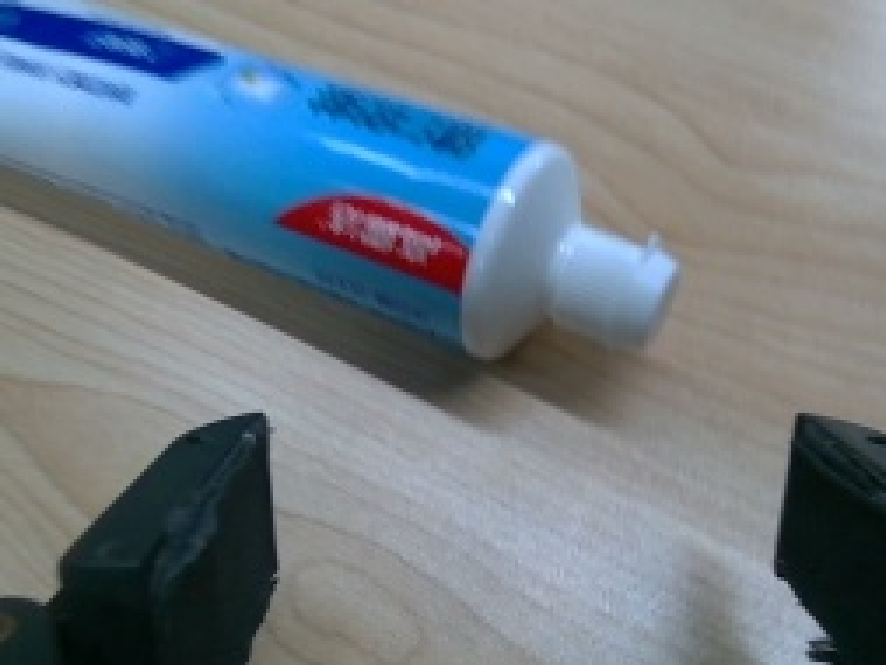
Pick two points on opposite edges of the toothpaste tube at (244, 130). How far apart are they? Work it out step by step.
Physical size ≈ 3.5 cm
Edge pixels: (203, 240), (271, 61)
Size in pixels = sqrt((271 - 203)^2 + (240 - 61)^2) = 191 px
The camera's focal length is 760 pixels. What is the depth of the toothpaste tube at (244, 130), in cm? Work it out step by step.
Distance from the camera = focal length * physical size / size in pixels = 760 * 3.5 / 191 = 13.9 cm
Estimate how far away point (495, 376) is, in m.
0.14
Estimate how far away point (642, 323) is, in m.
0.12
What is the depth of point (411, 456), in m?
0.14
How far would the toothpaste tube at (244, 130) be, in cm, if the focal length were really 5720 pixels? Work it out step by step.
Distance from the camera = focal length * physical size / size in pixels = 5720 * 3.5 / 191 = 104.8 cm
